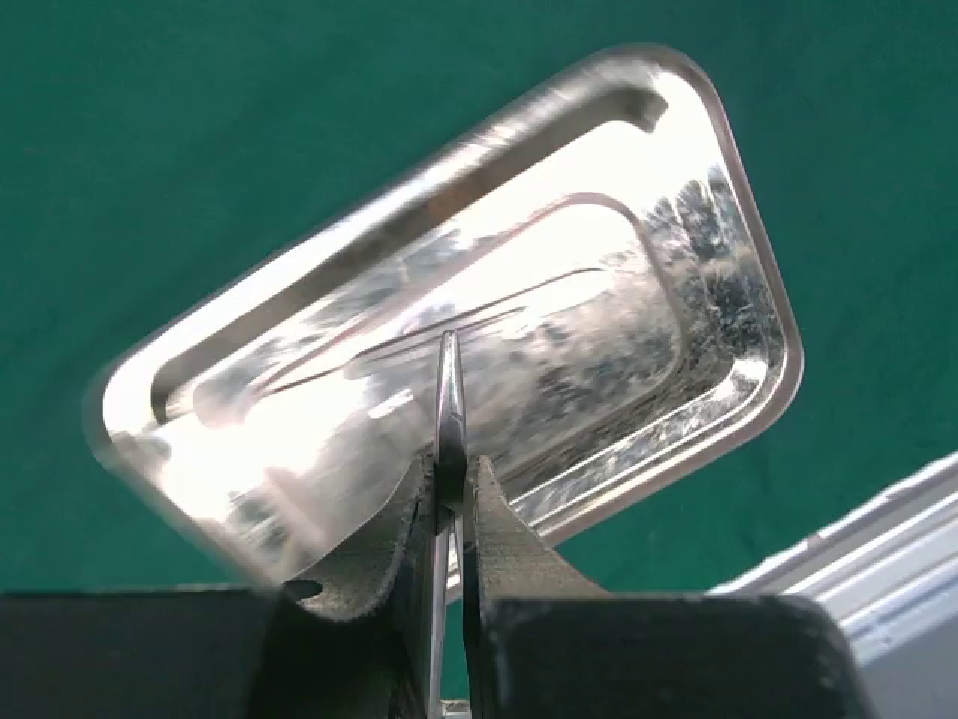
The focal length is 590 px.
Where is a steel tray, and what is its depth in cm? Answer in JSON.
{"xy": [587, 238], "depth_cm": 21.3}
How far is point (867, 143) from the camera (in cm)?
21.3
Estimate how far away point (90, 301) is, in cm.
19.9
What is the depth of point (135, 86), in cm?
17.5
